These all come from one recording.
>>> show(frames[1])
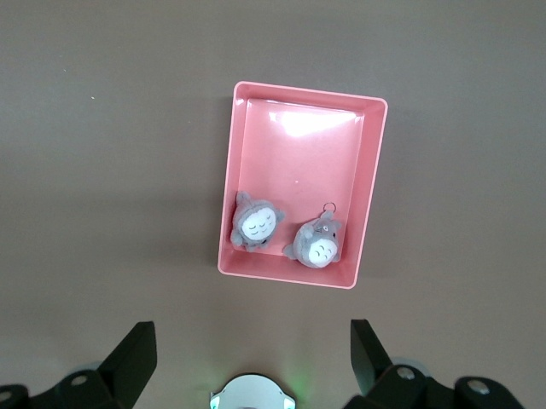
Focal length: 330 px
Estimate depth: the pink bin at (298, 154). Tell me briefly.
Roughly 62.6 cm.
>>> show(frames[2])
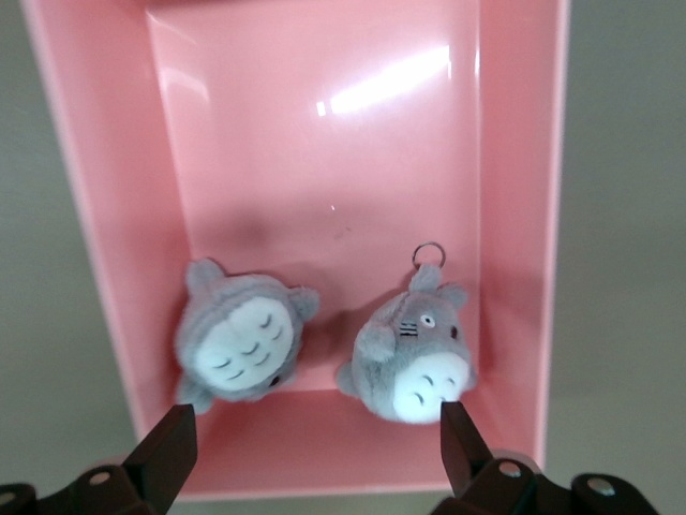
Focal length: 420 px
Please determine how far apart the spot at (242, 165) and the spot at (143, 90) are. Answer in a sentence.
It's about 7.7 cm.
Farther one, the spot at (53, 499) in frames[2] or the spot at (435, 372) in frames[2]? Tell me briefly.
Looks like the spot at (435, 372) in frames[2].
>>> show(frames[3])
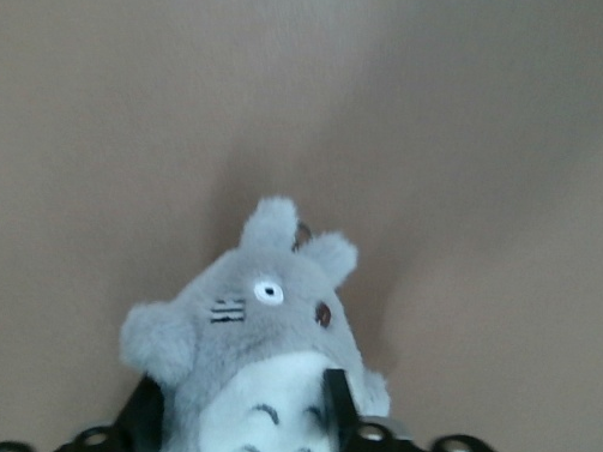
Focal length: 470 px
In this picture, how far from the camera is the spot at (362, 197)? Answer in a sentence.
The depth is 20.1 cm.
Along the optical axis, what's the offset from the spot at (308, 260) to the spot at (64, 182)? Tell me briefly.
2.8 cm farther.
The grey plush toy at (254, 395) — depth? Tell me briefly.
Depth: 13.1 cm.
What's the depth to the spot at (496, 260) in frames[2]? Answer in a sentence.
The depth is 27.8 cm.
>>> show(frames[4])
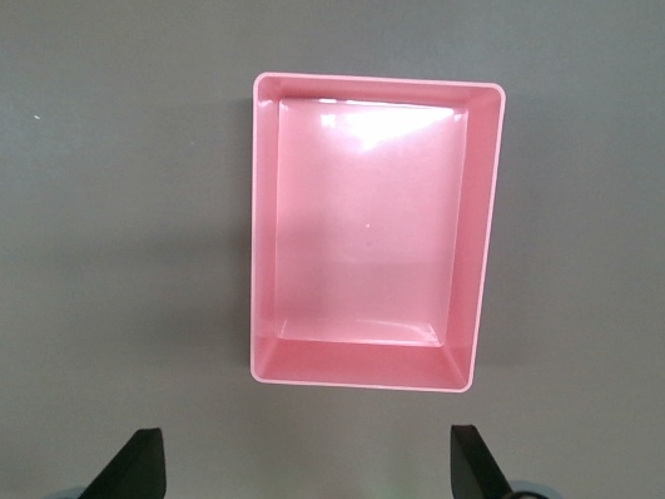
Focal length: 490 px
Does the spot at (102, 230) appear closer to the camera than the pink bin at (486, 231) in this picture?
no
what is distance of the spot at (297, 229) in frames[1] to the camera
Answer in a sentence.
I'd say 65.9 cm.
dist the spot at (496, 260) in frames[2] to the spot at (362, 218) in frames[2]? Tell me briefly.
Looks like 9.7 cm.
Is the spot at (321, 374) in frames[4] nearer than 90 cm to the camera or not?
yes
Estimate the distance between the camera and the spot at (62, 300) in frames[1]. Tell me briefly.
70.8 cm or so.
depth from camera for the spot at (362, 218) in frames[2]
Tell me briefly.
Approximately 30.1 cm.
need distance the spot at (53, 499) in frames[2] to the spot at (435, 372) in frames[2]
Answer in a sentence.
They're about 20.7 cm apart.
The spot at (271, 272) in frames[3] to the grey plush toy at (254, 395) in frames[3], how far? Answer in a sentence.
The distance is about 3.9 cm.
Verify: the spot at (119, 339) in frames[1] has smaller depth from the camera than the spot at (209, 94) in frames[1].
no
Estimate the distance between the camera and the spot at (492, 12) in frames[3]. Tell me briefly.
Roughly 18.9 cm from the viewpoint.
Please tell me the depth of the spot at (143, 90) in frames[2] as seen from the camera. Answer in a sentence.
It's roughly 26.6 cm from the lens.
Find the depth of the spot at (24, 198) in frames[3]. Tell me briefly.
Close to 19.4 cm.
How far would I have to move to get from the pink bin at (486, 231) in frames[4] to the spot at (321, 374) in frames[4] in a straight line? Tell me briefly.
Somewhere around 24.1 cm.
